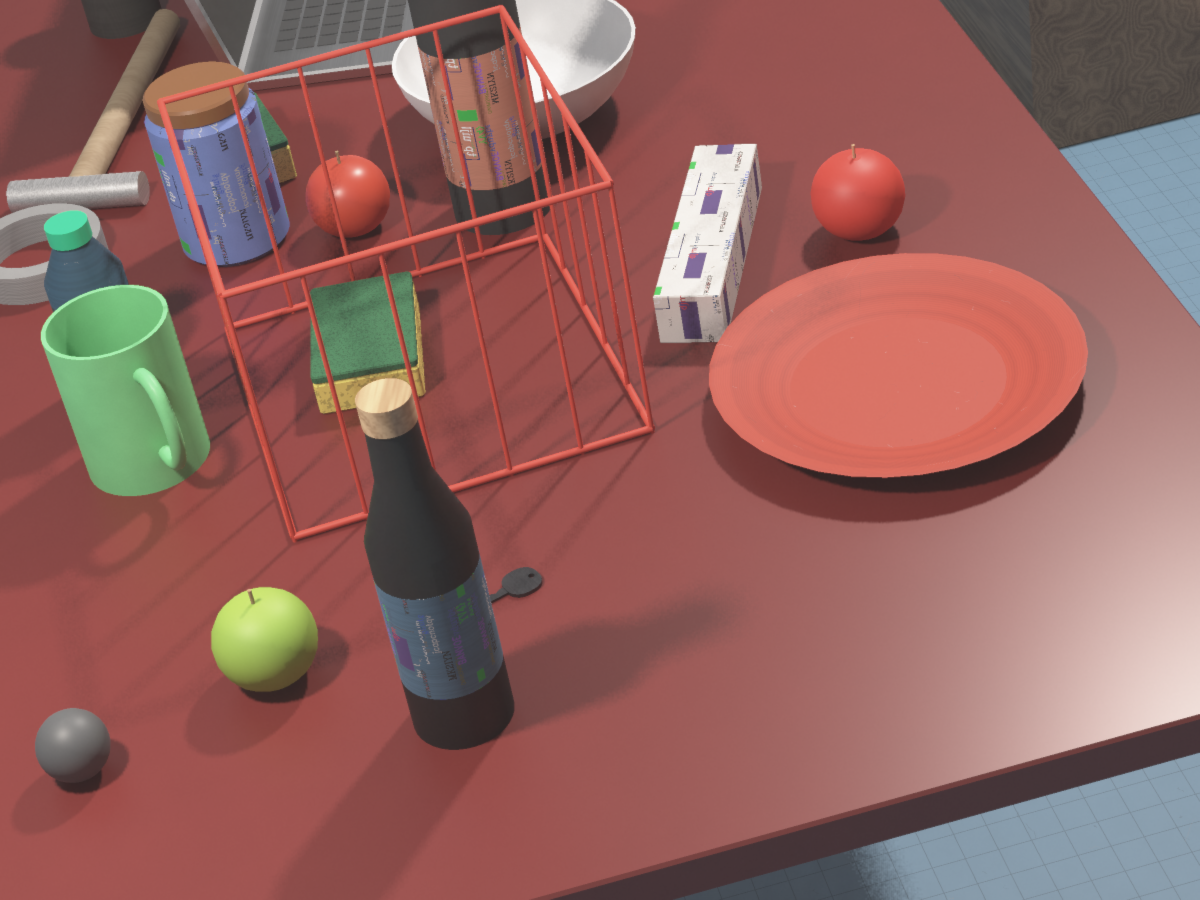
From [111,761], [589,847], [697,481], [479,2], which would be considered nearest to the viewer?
[589,847]

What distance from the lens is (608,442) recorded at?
155.1cm

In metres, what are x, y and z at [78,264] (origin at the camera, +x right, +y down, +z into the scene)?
(-0.354, -0.126, 1.609)

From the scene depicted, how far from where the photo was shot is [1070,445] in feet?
4.871

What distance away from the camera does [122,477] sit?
1.580 metres

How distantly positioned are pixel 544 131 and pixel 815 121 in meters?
0.211

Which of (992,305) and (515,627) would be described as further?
(992,305)

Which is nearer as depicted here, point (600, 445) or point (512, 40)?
point (600, 445)

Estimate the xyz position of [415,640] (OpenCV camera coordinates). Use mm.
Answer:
(-101, 105, 1302)

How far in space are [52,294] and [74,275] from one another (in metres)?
0.023

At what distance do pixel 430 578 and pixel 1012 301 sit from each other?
0.513 metres

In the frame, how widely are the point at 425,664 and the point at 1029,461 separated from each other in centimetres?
41.6

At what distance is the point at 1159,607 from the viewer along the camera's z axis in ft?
4.456

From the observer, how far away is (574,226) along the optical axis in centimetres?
177.4

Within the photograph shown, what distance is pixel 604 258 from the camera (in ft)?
5.034

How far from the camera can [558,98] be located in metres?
1.532

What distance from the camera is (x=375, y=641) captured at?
143.6 cm
